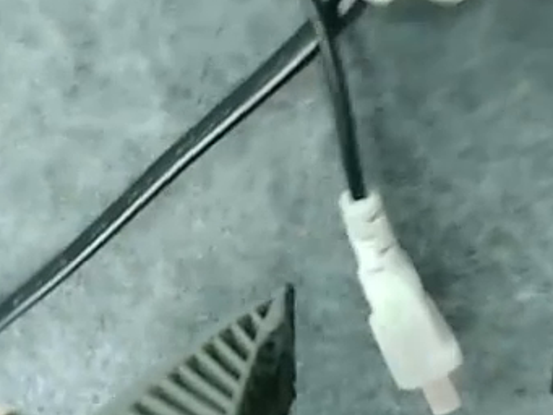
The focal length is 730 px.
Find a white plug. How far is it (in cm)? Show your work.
Location: (399, 308)
Opposite edges: (369, 316), (424, 289)
Size in pixels = √((424 - 369)² + (316 - 289)²) = 61 px
Actual size ≈ 1.2 cm
Depth = focal length · actual size / size in pixels = 730 · 1.2 / 61 = 14.4 cm
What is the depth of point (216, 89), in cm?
13.5
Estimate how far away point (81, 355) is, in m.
0.173
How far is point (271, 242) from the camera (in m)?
0.153
